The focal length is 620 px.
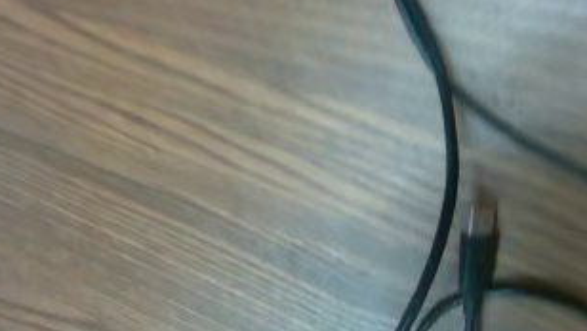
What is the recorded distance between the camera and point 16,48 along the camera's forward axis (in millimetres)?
346

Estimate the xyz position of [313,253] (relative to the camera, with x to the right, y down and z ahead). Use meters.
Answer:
(0.010, 0.043, 0.299)

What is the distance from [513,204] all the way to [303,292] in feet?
0.36

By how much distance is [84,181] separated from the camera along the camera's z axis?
1.129 ft

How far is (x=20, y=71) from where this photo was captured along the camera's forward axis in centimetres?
34.8

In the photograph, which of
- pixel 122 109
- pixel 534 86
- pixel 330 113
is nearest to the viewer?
pixel 534 86

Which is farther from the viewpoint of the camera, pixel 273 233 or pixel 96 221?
pixel 96 221

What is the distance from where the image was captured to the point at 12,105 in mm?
354

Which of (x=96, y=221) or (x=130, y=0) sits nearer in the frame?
(x=130, y=0)

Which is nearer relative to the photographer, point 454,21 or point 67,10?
point 454,21

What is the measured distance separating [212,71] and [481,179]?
136 mm

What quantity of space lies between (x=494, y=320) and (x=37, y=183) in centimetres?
25.7

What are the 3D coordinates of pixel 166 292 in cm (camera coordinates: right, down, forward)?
(-6.8, 6.9, 33.6)

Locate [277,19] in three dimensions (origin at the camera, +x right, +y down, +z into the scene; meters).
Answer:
(-0.007, -0.066, 0.287)

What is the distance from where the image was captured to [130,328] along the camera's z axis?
1.149ft

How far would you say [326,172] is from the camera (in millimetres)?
289

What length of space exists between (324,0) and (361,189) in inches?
3.37

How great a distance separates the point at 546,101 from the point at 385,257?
0.10m

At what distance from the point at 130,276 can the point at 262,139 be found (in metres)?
0.11

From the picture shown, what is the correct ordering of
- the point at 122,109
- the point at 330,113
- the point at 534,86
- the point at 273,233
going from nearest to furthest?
the point at 534,86 → the point at 330,113 → the point at 273,233 → the point at 122,109

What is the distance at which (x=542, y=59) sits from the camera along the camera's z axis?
0.25 m

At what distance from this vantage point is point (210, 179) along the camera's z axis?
1.030 feet

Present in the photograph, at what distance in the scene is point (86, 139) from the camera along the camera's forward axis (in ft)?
1.11
